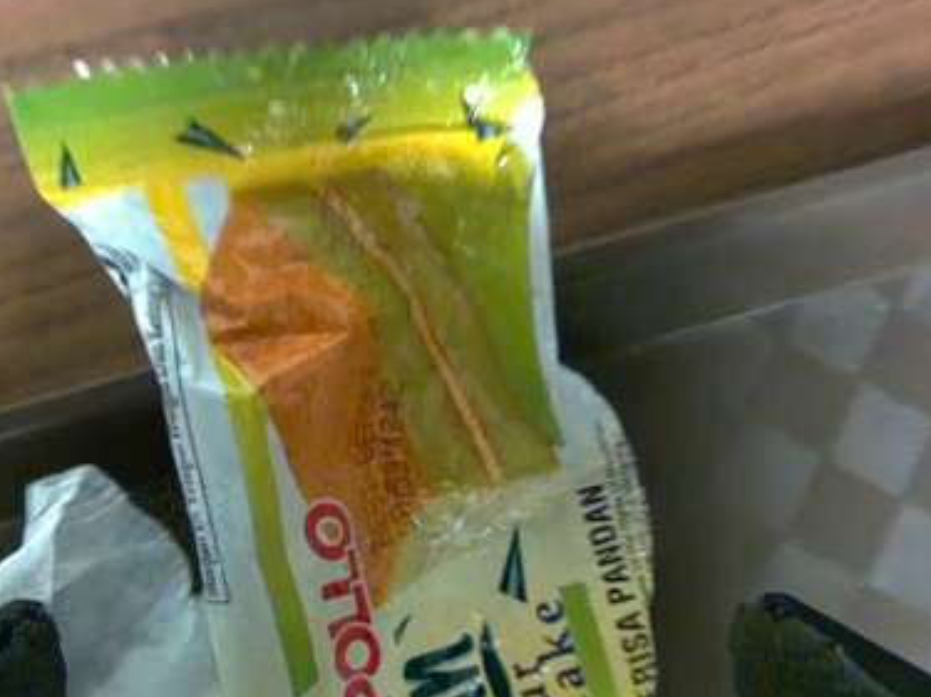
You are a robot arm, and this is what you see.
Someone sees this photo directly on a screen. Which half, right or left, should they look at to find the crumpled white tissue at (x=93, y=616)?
Left

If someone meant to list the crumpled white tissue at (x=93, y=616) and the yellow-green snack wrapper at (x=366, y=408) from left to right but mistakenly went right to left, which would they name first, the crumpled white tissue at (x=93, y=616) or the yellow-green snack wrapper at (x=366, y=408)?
The yellow-green snack wrapper

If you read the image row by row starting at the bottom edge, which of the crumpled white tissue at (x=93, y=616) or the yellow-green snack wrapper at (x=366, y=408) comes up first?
The crumpled white tissue

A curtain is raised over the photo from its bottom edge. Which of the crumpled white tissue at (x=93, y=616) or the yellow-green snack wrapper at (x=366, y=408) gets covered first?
The crumpled white tissue

